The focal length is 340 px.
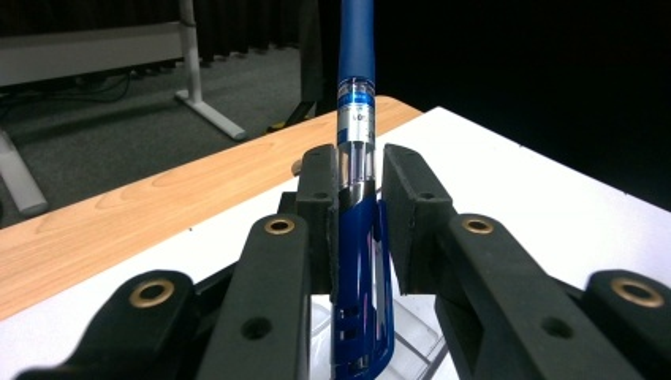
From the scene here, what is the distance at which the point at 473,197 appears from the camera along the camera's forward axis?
34.8 centimetres

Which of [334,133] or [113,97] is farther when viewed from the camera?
[113,97]

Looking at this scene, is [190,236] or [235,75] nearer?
[190,236]

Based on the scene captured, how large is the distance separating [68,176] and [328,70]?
3.420 feet

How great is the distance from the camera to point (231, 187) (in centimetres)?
33.4

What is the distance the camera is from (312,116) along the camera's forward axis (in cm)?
156.8

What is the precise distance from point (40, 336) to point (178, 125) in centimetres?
154.8

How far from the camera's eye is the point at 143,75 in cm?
193.3

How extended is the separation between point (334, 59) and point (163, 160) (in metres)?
0.789

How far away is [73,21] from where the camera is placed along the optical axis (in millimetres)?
1446

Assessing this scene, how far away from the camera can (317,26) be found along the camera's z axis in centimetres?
135.0

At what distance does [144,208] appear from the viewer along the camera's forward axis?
0.970 feet

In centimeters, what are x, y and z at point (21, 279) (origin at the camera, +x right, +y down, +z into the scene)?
(-21.1, 6.0, 22.9)

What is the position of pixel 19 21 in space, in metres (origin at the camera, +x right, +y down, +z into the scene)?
(-1.223, -0.654, 1.327)

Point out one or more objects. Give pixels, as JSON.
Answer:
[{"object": "clear organiser", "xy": [412, 328]}, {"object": "blue pen", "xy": [355, 198]}]

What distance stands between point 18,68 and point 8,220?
1.705 ft

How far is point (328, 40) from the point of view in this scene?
1345 millimetres

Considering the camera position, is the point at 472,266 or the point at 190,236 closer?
the point at 472,266
